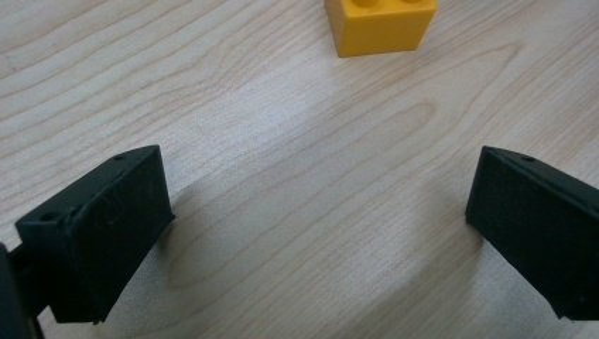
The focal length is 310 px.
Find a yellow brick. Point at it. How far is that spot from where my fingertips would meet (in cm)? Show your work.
Where the fingertips would meet: at (313, 156), depth ≈ 10.8 cm
Yellow brick: at (377, 26), depth ≈ 10.5 cm
Ahead = object depth − fingertip depth = 10.5 − 10.8 = -0.3 cm
Right of the fingertips ≈ 2.2 cm
Down from the fingertips ≈ -4.5 cm
Distance = √(ahead² + right² + down²) = √((-0.3)² + 2.2² + (-4.5)²) = 5.0 cm
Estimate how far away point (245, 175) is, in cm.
10.0
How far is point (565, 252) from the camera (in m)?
0.059
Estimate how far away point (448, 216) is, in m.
0.096
